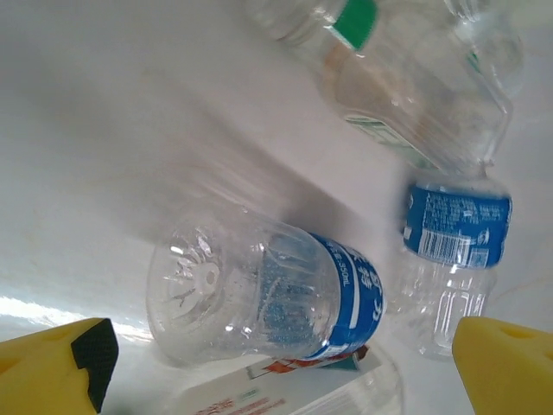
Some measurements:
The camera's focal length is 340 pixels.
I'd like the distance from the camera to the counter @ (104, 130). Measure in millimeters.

149 millimeters

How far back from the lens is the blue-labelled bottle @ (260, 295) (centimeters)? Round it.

16 centimeters

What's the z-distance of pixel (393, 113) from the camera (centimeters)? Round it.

18 centimeters

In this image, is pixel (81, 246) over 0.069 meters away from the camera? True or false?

true

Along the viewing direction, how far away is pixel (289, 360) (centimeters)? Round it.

20 centimeters

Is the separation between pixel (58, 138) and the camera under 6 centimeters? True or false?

false

